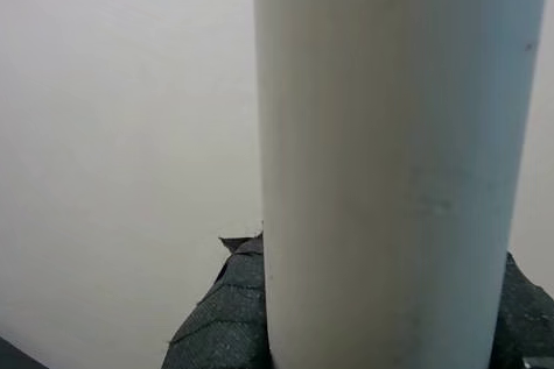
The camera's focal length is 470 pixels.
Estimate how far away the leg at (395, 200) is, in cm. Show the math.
Physical size ~ 3.2 cm
Opposite edges: (264, 200), (513, 200)
Size in pixels = 513 - 264 = 249 px
Distance from the camera = focal length * physical size / size in pixels = 470 * 3.2 / 249 = 6.0 cm
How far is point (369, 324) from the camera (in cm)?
5.7
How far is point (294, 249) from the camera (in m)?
0.059
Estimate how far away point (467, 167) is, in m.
0.057
